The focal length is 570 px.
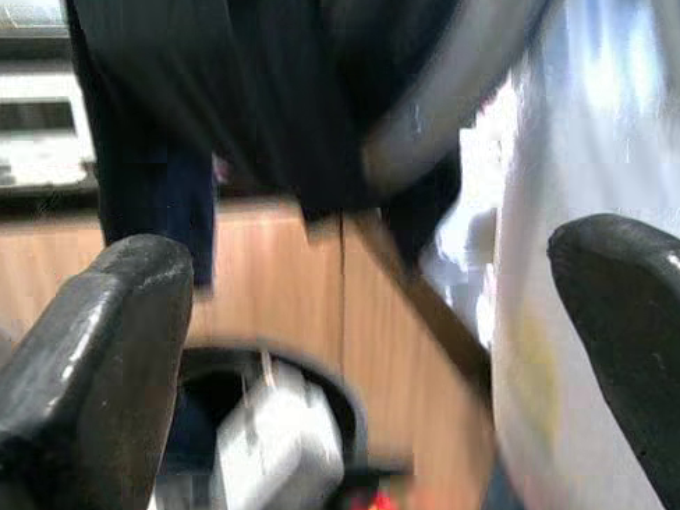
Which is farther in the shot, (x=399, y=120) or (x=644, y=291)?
(x=399, y=120)

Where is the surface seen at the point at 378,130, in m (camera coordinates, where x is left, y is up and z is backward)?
(-0.022, 0.071, -0.321)

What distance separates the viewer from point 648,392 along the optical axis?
0.252 feet

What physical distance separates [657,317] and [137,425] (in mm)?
69

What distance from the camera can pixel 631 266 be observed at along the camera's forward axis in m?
0.08

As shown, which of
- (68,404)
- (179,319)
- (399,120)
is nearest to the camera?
(68,404)

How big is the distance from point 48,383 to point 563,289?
0.275 ft

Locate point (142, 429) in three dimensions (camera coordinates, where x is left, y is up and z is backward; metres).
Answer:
(0.026, -0.023, -0.073)

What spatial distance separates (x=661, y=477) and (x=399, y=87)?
0.855ft

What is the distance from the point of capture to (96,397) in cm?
6.1

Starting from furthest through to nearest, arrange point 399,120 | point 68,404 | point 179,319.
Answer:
point 399,120 → point 179,319 → point 68,404

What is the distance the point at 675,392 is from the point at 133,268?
7.3 cm

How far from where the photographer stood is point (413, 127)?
0.31 metres

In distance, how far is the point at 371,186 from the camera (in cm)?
33.8

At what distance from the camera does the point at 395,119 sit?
0.31m

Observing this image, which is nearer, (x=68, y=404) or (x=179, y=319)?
(x=68, y=404)

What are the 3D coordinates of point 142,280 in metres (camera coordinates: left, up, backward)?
(0.026, -0.003, -0.075)

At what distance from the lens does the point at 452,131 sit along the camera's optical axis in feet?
0.98

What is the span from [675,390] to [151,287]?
7.0 cm

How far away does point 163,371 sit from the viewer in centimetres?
8.0

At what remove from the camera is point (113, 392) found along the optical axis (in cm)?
6.4
